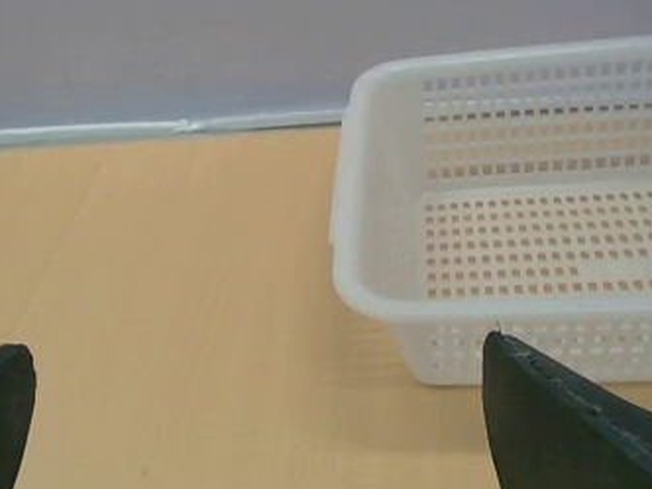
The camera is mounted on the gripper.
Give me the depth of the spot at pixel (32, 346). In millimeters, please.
540

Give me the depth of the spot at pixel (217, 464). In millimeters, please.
446

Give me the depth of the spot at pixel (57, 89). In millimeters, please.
775

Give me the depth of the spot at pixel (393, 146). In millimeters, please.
567

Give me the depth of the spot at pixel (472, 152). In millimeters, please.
593

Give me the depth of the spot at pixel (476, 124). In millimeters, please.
581

